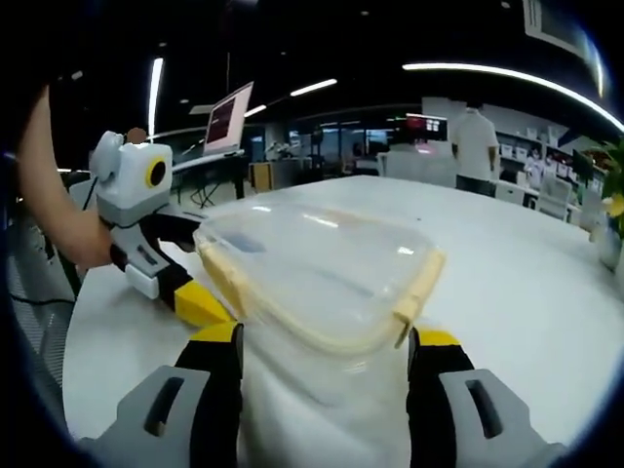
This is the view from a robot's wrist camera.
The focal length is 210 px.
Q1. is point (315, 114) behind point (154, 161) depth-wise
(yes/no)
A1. yes

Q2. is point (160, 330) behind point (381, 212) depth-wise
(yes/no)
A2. no

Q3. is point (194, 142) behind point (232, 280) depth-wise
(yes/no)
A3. yes

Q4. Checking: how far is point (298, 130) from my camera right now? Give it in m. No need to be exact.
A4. 5.00 metres, roughly.

